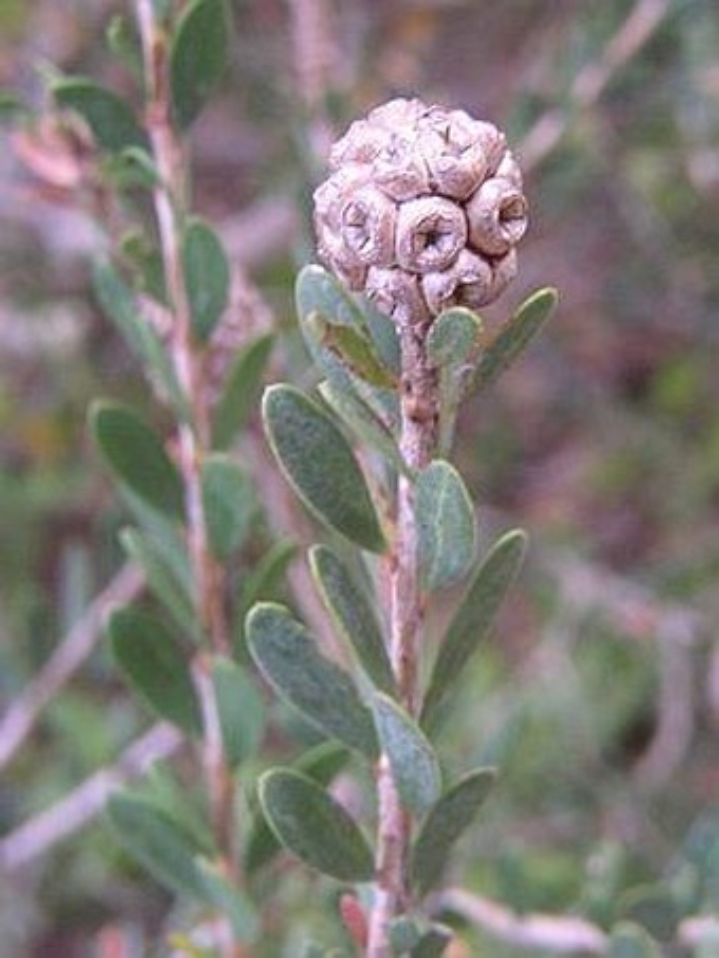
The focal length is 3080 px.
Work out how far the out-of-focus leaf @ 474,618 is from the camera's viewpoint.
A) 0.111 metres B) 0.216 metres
B
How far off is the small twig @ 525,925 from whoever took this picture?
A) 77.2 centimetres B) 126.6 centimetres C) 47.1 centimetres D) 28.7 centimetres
D
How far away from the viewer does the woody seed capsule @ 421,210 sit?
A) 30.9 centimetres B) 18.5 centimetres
B
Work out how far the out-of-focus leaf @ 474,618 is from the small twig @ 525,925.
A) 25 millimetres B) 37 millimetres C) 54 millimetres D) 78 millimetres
D
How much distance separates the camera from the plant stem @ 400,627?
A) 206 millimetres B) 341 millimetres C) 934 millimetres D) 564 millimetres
A
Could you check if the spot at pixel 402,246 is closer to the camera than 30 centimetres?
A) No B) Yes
B
